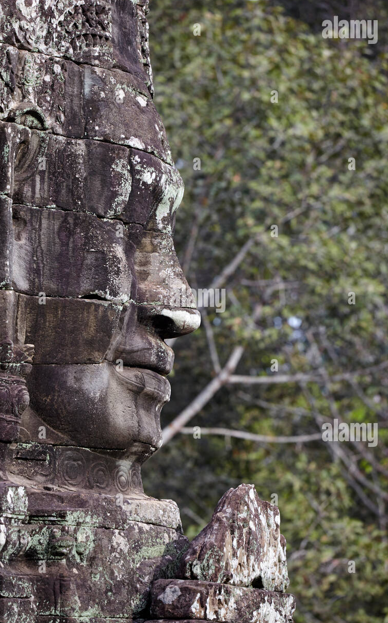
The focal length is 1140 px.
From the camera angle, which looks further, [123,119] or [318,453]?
[318,453]

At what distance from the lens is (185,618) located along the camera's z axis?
4995 mm

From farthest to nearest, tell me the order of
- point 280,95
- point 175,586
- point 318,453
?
point 318,453, point 280,95, point 175,586

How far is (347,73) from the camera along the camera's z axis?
48.4 ft

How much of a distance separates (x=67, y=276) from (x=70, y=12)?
1.33 metres

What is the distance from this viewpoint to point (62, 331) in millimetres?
5404

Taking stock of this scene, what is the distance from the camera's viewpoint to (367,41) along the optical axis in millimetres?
18050

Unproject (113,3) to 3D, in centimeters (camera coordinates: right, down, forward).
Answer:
(-42, -160, 597)

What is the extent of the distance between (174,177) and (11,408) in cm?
159

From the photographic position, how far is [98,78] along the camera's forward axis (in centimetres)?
570

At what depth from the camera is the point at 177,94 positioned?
14.2 meters

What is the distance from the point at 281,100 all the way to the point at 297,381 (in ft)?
13.4

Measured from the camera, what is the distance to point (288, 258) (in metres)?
14.2

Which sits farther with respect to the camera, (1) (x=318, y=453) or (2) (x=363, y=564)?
(1) (x=318, y=453)

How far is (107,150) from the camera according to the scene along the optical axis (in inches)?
221

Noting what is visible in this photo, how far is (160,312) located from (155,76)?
947cm

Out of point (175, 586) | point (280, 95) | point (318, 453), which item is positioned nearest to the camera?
point (175, 586)

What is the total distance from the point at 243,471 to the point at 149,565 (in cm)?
1187

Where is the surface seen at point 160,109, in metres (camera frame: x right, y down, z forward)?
(-0.41, -2.51, 14.27)

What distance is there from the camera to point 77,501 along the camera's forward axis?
518cm

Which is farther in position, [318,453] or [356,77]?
[318,453]

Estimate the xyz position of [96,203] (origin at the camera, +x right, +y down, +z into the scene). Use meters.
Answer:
(-0.48, -0.52, 5.58)

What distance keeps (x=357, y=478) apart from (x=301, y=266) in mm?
5110
